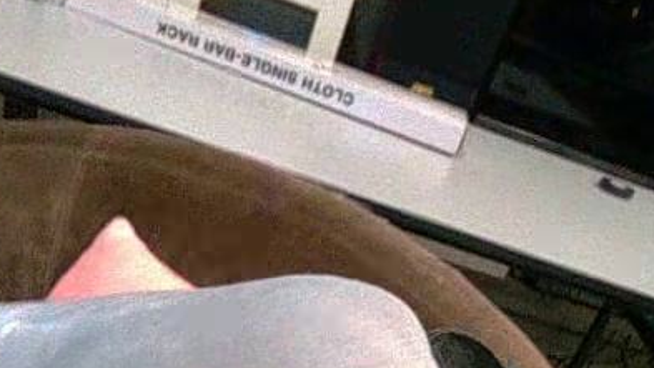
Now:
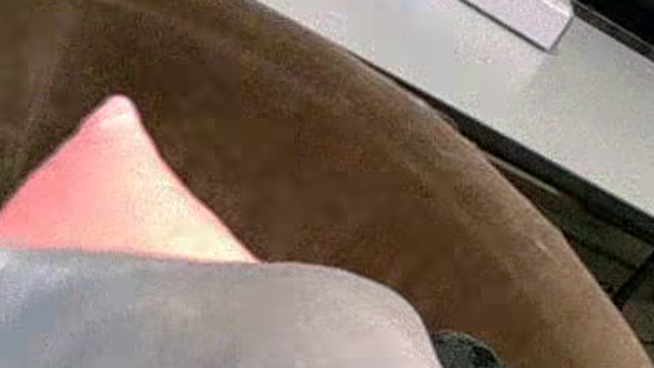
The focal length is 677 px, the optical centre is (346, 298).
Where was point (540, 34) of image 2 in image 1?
[445, 143]
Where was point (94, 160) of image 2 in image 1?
[105, 261]
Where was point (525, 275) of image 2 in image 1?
[431, 300]
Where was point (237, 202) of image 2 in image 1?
[212, 282]
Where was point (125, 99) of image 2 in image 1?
[123, 219]
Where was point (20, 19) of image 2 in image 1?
[44, 177]
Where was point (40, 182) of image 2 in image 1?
[68, 282]
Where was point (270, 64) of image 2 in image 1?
[225, 183]
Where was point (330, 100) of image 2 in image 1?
[272, 201]
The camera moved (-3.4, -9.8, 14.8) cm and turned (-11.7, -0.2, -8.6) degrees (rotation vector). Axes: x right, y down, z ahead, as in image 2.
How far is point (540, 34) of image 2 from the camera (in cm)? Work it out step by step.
Match in image 1: (445, 143)
Lens distortion: small
Corrected for the turn = (445, 143) rotated by (11.7, 0.2, 8.6) degrees = (489, 7)
Shift in x = 489 − 540 = -51 px
Pixels from centre = 489 − 346 = 143 px
Depth = (focal length × move right − pixels from centre × move ahead) ÷ shift = (677 × (-3.4) − 143 × 14.8) ÷ (-51) = (-2301.8 − 2116.4) ÷ (-51) = -4418.2 ÷ (-51) = 86.6 cm
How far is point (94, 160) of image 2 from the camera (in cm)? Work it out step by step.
Match in image 1: (105, 261)
Lens distortion: small
Corrected for the turn = (105, 261) rotated by (11.7, 0.2, 8.6) degrees = (118, 82)
Shift in y = 82 − 160 = -78 px
Pixels from centre = 82 − 298 = -216 px
Depth = (focal length × move down − pixels from centre × move ahead) ÷ shift = (677 × (-9.8) − (-216) × 14.8) ÷ (-78) = (-6634.6 − (-3196.8)) ÷ (-78) = -3437.8 ÷ (-78) = 44.1 cm
